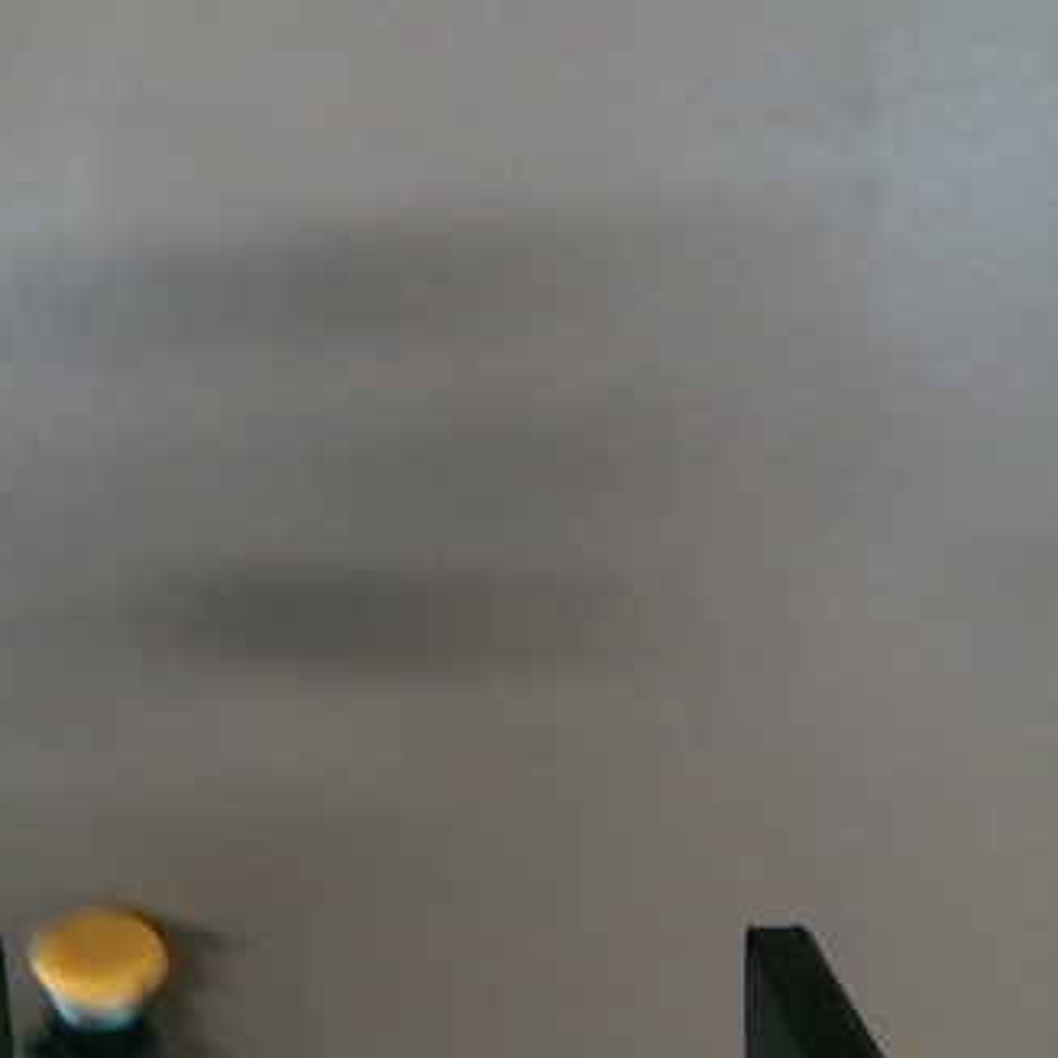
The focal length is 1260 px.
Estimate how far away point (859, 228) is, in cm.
31.4
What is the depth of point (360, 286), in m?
0.34
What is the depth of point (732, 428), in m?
0.33
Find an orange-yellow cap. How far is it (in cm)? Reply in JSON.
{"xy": [98, 959], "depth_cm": 38.0}
